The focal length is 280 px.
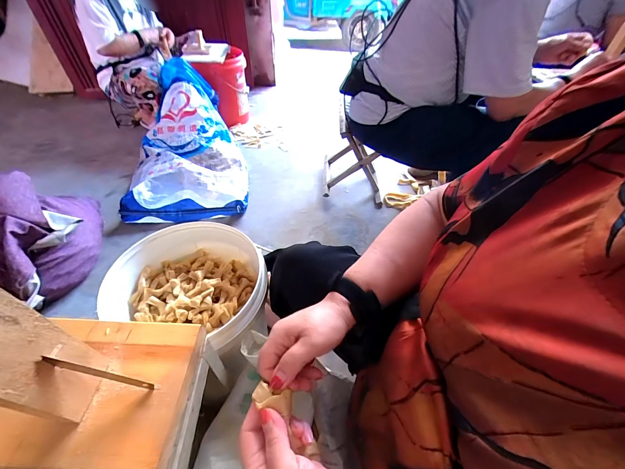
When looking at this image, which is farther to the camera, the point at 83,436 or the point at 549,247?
the point at 83,436

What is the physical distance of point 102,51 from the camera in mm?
1232

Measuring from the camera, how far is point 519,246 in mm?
196

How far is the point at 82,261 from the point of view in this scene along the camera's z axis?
894 millimetres

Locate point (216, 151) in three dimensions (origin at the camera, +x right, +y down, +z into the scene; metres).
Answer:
(-0.458, -0.397, 1.333)

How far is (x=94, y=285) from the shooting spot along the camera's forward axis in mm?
933

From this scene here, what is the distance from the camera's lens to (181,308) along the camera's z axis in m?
0.551

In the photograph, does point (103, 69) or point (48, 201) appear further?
point (103, 69)

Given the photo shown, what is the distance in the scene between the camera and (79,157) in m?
1.440

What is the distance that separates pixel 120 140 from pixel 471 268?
1.815 metres

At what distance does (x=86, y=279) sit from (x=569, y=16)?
8.421 ft

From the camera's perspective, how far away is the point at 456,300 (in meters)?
0.215

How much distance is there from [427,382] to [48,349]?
322 mm

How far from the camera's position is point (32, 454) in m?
0.251

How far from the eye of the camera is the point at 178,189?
1.117 m

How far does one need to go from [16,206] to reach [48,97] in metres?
1.887

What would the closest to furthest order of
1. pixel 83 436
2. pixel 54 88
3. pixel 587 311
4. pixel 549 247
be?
pixel 587 311 → pixel 549 247 → pixel 83 436 → pixel 54 88

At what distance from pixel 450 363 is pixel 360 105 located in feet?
2.800

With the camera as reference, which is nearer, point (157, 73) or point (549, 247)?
point (549, 247)

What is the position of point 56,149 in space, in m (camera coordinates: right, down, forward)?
(-1.317, -0.437, 1.433)

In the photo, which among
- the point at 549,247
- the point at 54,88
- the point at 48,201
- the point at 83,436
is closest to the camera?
the point at 549,247

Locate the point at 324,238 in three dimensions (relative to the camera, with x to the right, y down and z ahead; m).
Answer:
(0.048, 0.015, 1.095)

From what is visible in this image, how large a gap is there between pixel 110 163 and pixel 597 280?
5.930 ft
